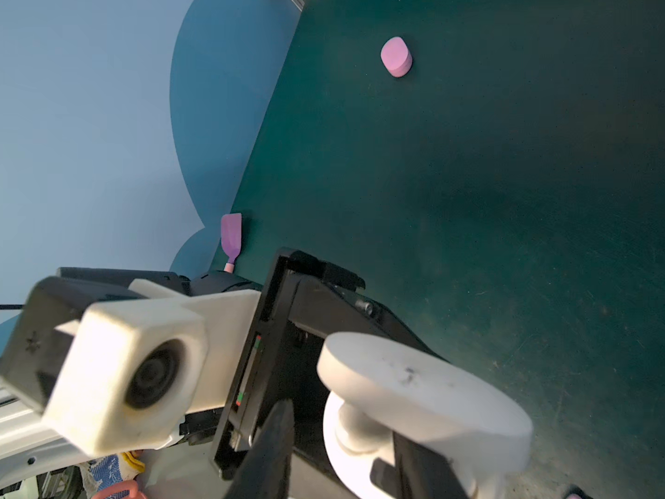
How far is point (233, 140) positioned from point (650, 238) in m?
0.692

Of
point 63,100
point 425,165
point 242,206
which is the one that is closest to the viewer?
point 425,165

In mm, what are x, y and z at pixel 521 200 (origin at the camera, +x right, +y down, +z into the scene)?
(221, -54, 363)

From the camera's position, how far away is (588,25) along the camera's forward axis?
349 millimetres

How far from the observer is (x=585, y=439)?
0.982 ft

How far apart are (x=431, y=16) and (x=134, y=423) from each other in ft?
1.959

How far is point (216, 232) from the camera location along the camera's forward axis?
29.59 inches

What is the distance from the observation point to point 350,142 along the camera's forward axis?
0.538m

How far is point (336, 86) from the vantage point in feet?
1.918

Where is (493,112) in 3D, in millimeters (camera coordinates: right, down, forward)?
(209, -167, 399)

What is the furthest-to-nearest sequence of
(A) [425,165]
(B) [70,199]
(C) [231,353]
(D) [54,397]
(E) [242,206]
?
(E) [242,206] > (B) [70,199] > (A) [425,165] > (C) [231,353] > (D) [54,397]

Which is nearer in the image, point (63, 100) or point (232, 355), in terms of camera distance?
point (232, 355)

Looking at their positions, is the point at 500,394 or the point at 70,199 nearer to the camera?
the point at 500,394

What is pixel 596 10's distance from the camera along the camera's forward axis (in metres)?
0.348

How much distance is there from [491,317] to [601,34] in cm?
32.4

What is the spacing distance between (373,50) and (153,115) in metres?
0.432

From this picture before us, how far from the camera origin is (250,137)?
2.328ft

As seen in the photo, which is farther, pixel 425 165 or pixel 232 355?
pixel 425 165

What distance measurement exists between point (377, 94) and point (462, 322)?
1.198 feet

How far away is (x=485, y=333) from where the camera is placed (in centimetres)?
36.4

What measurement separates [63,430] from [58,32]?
63.4 cm

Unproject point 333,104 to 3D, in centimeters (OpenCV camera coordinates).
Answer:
(0.3, -25.6, 57.8)

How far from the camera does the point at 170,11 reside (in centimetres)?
56.1
